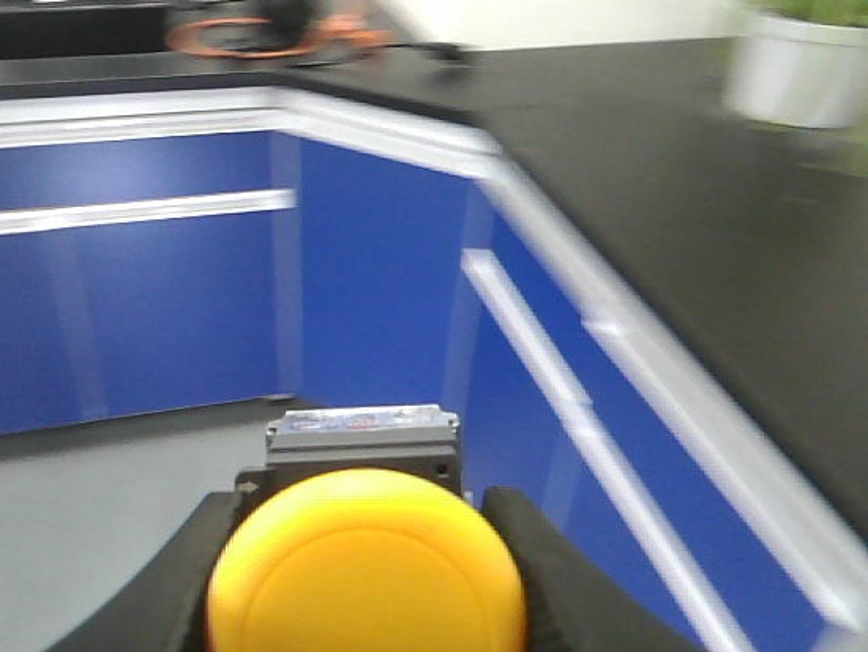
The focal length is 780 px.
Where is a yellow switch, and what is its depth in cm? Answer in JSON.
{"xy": [363, 608], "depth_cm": 8.9}
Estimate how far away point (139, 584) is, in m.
0.087
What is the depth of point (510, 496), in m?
0.106
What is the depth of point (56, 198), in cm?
124.9
